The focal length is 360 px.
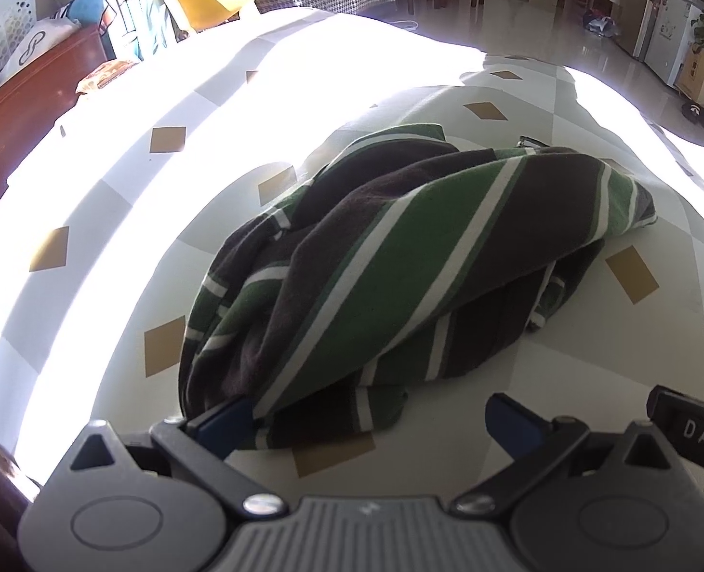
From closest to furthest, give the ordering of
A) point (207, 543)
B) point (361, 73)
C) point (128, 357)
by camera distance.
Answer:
point (207, 543)
point (128, 357)
point (361, 73)

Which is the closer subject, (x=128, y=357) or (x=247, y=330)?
(x=247, y=330)

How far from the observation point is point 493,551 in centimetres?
4.2

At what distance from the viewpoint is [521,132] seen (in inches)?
13.46

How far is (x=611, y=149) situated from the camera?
35.6 centimetres

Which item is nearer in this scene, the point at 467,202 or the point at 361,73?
the point at 467,202

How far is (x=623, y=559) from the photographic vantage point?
1.25 inches

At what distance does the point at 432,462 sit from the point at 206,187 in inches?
13.28

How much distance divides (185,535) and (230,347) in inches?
4.55

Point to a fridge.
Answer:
[670, 45]

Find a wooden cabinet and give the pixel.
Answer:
(33, 108)

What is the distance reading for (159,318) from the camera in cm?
27.9

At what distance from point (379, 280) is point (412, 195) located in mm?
38

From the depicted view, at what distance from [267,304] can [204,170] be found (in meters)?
0.282

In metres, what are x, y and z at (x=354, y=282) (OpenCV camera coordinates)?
(0.001, -0.001, 0.138)

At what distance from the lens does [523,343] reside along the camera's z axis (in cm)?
19.7

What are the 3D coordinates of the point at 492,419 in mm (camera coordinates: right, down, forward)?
(54, 51, 125)

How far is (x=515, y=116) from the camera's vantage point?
0.369 m

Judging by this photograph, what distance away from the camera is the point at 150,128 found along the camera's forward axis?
35.9cm

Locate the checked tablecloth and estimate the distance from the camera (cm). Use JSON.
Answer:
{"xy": [602, 367], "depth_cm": 18.2}
